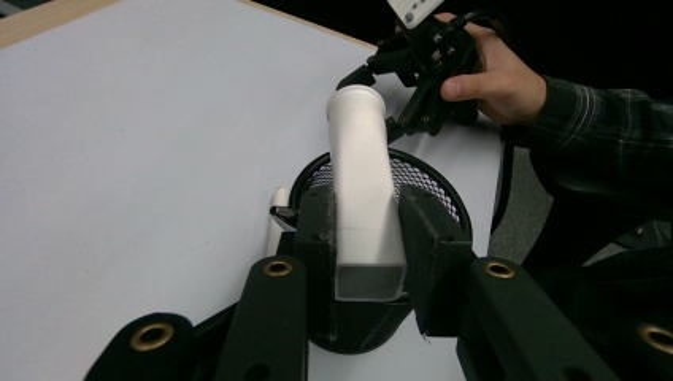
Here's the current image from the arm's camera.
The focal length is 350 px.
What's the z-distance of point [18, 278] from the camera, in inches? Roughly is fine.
It's about 8 inches away.

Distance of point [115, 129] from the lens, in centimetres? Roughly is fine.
Roughly 31 centimetres.

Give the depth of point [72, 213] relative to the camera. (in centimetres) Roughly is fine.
Estimated at 25 centimetres.

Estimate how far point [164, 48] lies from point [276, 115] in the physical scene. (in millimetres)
167 millimetres or so.

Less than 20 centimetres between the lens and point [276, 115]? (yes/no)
No.

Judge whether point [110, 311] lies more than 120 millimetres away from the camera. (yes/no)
Yes.

